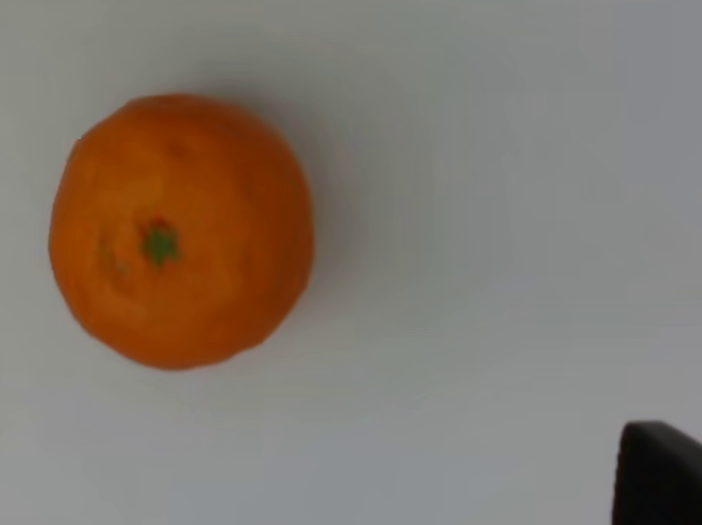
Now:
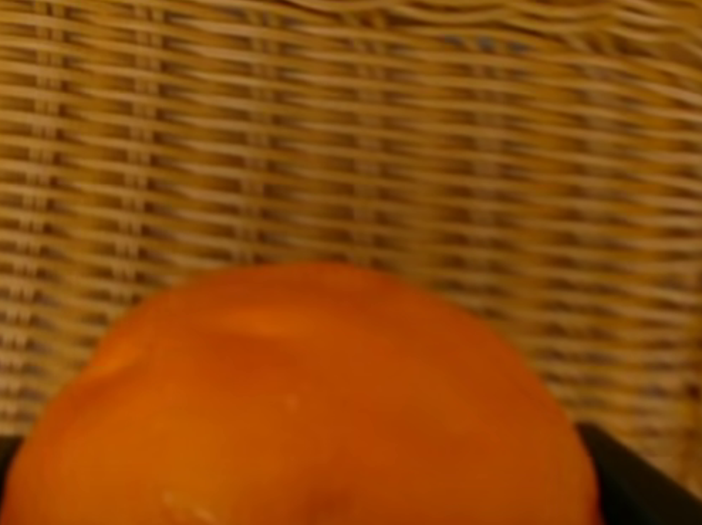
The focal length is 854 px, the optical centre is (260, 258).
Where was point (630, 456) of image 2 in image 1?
on the gripper
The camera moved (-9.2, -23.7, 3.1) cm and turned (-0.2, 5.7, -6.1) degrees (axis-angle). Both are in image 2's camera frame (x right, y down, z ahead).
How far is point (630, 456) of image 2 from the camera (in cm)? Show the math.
In image 1: it moves with the camera, so can't triangulate
Depth by eye: about 11.2 cm
